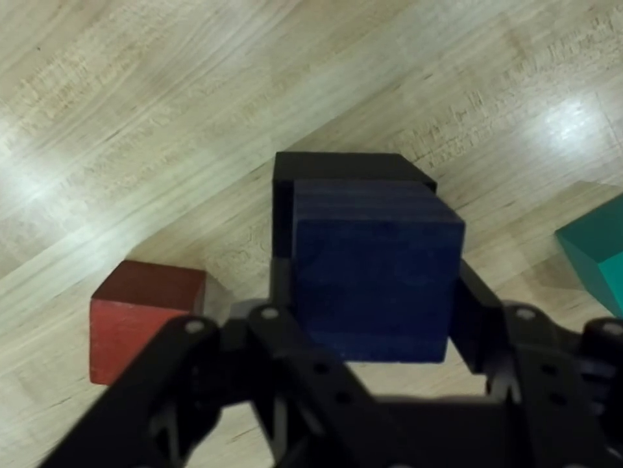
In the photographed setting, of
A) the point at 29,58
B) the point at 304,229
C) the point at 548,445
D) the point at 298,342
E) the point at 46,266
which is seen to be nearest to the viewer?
the point at 548,445

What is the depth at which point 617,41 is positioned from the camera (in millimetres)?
243

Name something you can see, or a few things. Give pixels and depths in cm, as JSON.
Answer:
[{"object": "red cube", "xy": [143, 325], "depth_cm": 23.0}, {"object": "black cube", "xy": [344, 165], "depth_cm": 22.4}, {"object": "dark blue cube", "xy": [376, 286], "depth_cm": 15.3}]

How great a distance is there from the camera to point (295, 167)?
0.22m

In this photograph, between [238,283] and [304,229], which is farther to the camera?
[238,283]

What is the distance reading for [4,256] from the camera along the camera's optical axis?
0.27 m

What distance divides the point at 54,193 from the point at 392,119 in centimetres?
19.1

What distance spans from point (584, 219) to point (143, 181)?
24.1 cm

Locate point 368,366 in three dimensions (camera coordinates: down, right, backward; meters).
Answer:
(0.083, 0.036, -0.301)

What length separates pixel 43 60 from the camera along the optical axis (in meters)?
0.24

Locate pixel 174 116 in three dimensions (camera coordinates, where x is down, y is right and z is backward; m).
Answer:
(-0.062, -0.073, -0.249)

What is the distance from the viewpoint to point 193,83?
24.4 centimetres

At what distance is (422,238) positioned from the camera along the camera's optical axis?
0.489ft

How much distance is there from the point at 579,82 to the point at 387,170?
0.384 ft

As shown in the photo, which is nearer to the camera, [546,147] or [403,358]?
[403,358]

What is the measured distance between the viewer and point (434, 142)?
25.7cm

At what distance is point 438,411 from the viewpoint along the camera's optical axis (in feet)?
0.30

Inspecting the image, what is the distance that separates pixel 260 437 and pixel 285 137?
0.650 ft
